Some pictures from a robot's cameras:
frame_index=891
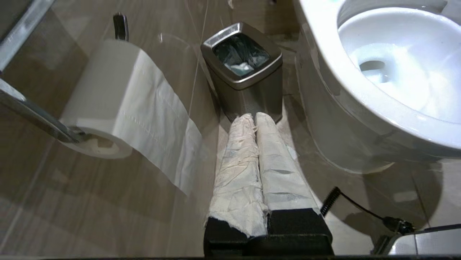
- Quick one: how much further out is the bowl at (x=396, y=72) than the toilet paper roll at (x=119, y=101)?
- 39.1 centimetres
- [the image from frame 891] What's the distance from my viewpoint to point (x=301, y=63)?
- 86.2 centimetres
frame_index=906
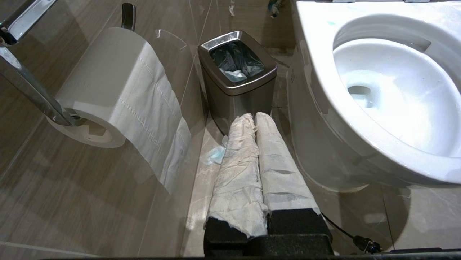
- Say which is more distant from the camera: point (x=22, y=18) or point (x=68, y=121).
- point (x=68, y=121)
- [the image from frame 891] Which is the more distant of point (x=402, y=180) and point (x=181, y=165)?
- point (x=402, y=180)
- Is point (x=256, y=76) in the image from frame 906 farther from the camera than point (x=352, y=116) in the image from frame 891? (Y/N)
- Y
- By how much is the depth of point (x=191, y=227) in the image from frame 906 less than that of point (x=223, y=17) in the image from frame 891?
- 33.9 centimetres
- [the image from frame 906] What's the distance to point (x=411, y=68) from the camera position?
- 58.9 centimetres
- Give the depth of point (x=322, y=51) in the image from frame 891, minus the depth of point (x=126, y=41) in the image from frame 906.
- 23.3 centimetres
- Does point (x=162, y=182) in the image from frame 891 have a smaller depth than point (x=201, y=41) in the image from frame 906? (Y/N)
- Y
